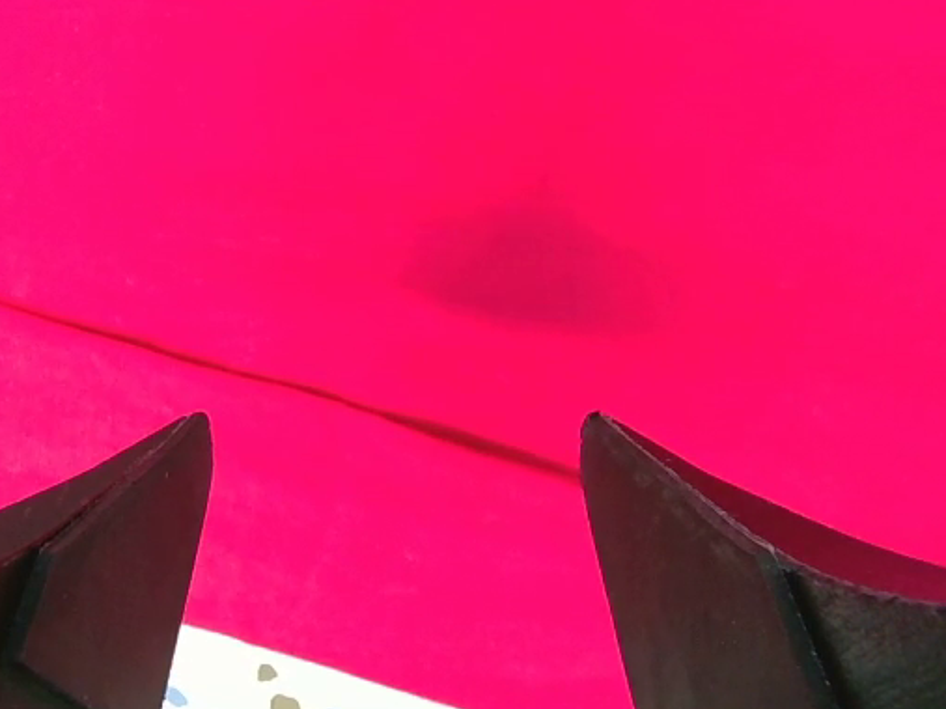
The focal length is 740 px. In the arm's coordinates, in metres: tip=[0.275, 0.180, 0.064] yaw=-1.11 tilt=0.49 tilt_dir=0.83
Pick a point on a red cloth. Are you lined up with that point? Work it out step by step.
Red cloth: pixel (491, 165)
Spot straight below the gripper: (436, 328)
Offset right in the picture ≈ 0.013 m
Offset up in the picture ≈ 0.045 m
Picture right, in the arm's axes = (cos(yaw), sin(yaw)) = (cos(-1.11), sin(-1.11)) = (0.445, -0.896)
Picture up, in the arm's axes = (-sin(yaw), cos(yaw)) = (0.896, 0.445)
Move = offset right * picture right + offset up * picture up = 0.013 * (0.445, -0.896) + 0.045 * (0.896, 0.445) = (0.046, 0.008) m
New position = tip + move = (0.275, 0.180) + (0.046, 0.008) = (0.321, 0.188) m
Distance to move = sqrt(0.046^2 + 0.008^2) = 0.047 m
Lined up (within 0.02 m)? 0.047 >= 0.02, so no
